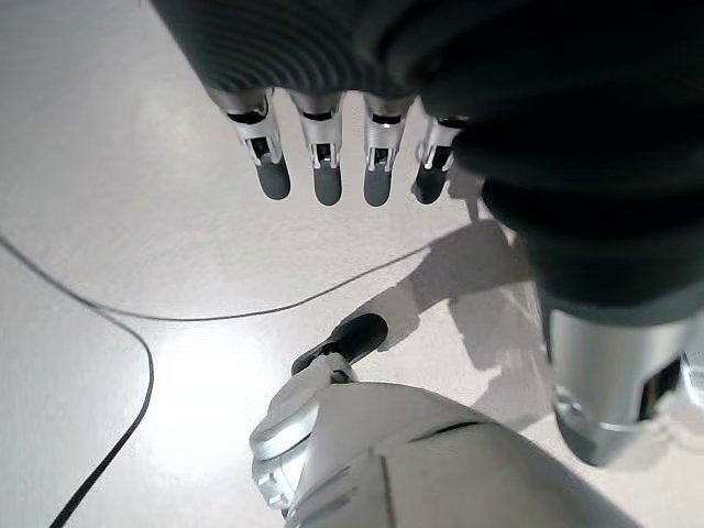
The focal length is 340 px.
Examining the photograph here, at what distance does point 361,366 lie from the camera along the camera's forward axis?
728mm

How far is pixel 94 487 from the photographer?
2.112 feet

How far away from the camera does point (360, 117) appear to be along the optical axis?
0.79m

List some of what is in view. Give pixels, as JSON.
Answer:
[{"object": "black cable", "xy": [110, 319]}]

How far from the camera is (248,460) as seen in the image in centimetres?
67.0

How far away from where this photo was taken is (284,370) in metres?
0.69

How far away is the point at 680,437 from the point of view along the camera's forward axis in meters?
0.74
